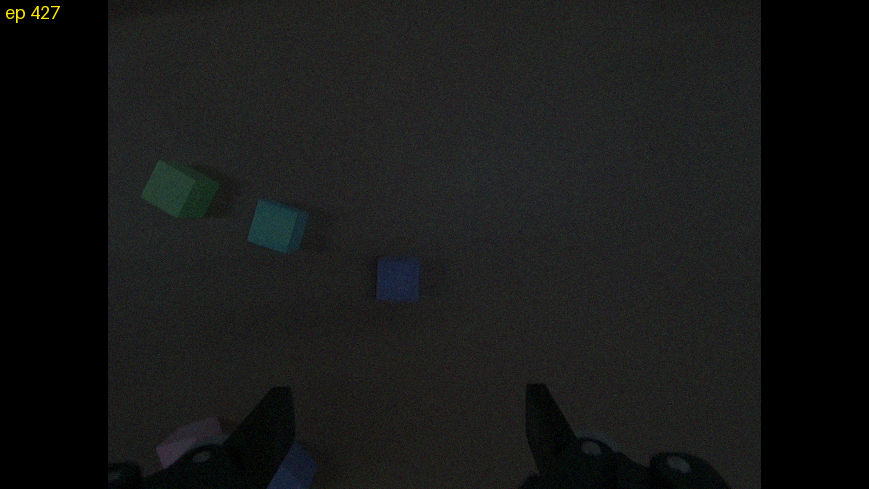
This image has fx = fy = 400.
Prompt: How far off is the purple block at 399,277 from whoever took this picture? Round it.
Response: 57 centimeters

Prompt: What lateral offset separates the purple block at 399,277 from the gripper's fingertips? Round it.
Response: left: 4 centimeters

